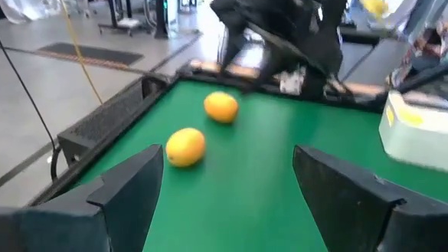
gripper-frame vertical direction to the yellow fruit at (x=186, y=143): Down.
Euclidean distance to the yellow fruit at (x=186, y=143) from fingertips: 12in.
